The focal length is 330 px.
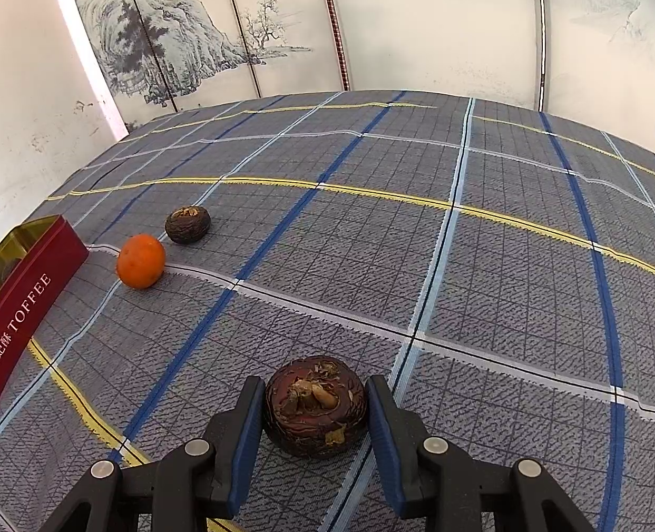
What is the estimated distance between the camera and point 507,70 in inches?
22.00

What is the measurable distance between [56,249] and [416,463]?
31.1cm

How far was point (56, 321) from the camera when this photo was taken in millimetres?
188

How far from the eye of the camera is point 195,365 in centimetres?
14.5

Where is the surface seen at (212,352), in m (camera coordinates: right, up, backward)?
(-0.057, -0.042, -0.150)

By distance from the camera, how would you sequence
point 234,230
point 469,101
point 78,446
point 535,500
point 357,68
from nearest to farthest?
point 535,500, point 78,446, point 234,230, point 469,101, point 357,68

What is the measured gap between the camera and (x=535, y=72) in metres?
0.52

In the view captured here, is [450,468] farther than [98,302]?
No

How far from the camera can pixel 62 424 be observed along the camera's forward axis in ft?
0.41

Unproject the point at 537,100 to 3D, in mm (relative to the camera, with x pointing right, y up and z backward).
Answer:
(486, 400, -564)

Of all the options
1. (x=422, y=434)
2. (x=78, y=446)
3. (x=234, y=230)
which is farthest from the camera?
(x=234, y=230)

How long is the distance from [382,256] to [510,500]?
0.14 meters

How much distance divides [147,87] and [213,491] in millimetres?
1729

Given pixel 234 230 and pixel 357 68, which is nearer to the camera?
pixel 234 230

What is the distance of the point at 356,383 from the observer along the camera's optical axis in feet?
0.36

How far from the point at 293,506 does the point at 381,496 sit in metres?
0.03

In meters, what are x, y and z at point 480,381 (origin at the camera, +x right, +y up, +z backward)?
(0.065, -0.046, -0.119)

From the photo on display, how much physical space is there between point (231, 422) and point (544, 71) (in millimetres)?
829

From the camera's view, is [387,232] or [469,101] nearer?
[387,232]

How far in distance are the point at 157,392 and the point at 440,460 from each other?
13.4 cm

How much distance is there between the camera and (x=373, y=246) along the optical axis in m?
0.19

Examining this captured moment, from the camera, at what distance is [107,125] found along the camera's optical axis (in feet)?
4.78

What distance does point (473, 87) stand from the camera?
631 millimetres
